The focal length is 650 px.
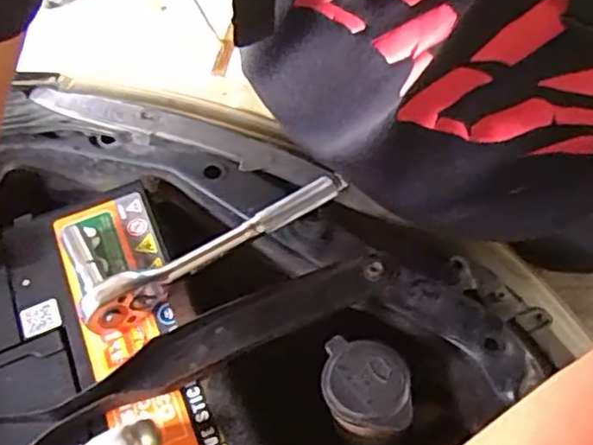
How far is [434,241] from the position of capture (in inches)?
19.99

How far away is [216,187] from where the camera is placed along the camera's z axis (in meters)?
0.482

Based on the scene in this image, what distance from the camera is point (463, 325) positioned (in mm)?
429

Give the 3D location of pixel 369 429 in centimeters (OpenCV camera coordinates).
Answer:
(4.3, 12.2, 38.4)

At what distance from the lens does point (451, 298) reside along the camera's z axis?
0.443 metres

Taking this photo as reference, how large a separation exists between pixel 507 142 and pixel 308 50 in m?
0.129

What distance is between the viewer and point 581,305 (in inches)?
25.45

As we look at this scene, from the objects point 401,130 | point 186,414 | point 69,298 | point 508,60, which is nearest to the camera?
point 508,60

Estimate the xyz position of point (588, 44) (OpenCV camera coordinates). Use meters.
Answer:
(0.090, -0.055, 0.204)

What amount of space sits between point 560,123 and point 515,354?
21.7 cm

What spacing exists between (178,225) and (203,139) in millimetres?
77

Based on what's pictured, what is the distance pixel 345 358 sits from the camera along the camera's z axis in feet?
1.309

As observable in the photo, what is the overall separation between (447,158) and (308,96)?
0.105 meters

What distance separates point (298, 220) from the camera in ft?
1.488

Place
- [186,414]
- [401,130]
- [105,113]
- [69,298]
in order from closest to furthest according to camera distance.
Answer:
1. [401,130]
2. [186,414]
3. [69,298]
4. [105,113]

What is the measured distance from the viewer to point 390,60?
1.043 ft

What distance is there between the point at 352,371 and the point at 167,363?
0.369ft

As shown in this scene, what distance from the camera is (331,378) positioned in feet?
1.296

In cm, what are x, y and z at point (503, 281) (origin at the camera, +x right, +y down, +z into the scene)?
(16.4, 4.6, 51.9)

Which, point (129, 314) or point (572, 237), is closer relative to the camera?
point (129, 314)

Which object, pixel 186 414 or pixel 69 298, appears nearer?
pixel 186 414

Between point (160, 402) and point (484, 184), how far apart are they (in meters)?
0.226

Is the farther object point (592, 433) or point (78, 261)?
point (78, 261)
